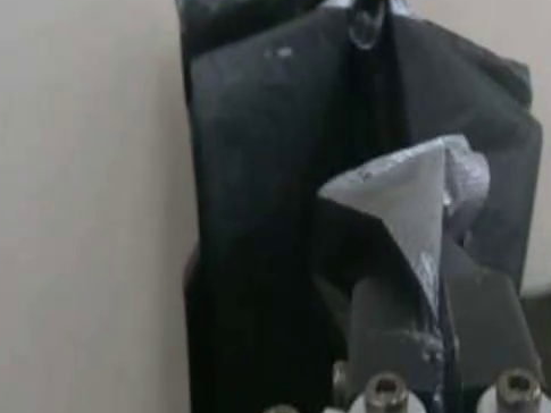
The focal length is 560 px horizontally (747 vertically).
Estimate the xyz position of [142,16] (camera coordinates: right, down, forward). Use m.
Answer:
(-0.085, -0.094, 0.389)

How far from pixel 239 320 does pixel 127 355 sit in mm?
106

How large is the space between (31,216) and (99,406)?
0.367 feet

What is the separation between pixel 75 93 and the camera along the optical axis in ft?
1.262

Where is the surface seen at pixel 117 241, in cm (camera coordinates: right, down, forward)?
(-10.5, 1.8, 40.6)

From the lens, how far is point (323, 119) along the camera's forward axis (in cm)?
36.7

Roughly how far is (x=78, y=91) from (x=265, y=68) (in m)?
0.123

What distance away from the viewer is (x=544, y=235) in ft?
1.689

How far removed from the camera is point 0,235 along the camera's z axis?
0.386m

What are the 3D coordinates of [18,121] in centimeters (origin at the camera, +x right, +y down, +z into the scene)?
(-15.6, -3.9, 37.8)

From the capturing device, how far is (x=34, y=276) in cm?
39.5

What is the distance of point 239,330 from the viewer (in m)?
0.361

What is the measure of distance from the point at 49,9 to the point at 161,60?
0.068 meters

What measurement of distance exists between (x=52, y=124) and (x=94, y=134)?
0.024 metres

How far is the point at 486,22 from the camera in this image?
0.460 m

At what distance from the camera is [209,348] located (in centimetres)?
36.0

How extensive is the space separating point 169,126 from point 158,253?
69 mm

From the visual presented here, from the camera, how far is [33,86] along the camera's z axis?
37.8 centimetres
